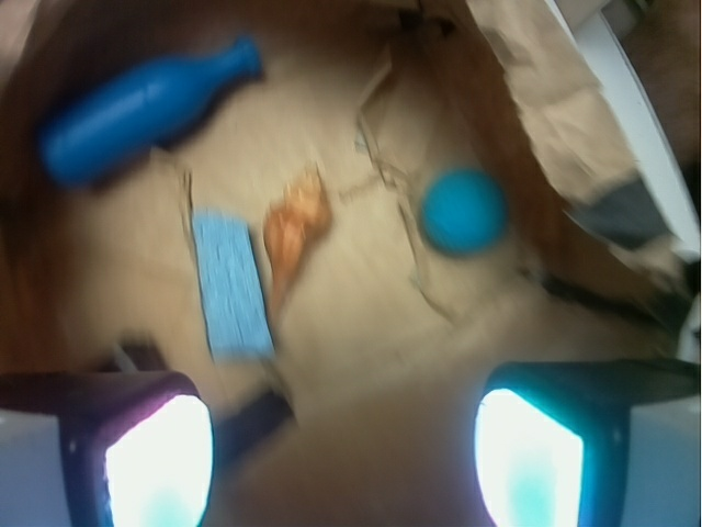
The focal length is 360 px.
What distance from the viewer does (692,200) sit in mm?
207

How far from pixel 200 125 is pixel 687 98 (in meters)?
0.320

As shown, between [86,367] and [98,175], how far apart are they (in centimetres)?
10.2

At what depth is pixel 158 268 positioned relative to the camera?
0.191 metres

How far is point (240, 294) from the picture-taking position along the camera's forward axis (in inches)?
6.60

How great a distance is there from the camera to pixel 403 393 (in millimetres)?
192

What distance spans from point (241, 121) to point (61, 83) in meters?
0.083

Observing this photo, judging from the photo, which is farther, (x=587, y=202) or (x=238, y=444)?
(x=238, y=444)

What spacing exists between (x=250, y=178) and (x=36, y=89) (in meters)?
0.101

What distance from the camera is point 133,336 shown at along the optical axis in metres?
0.189

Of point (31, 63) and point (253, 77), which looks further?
point (253, 77)

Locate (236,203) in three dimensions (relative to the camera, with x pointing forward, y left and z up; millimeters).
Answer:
(191, 51, 34)

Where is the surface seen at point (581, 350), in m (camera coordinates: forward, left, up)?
(0.192, -0.137, -0.045)

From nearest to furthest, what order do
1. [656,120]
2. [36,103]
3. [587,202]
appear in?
[587,202] → [36,103] → [656,120]

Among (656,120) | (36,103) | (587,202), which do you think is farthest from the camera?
(656,120)

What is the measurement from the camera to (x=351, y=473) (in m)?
0.191

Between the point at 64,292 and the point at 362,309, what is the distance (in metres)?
0.160

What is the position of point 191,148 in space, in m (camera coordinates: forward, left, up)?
(0.189, 0.075, 0.064)

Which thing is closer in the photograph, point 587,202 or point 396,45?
point 587,202

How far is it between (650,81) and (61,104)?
352 millimetres

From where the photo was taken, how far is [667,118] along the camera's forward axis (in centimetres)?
22.0

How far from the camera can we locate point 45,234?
0.185 metres

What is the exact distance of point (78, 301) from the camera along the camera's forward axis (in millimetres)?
187
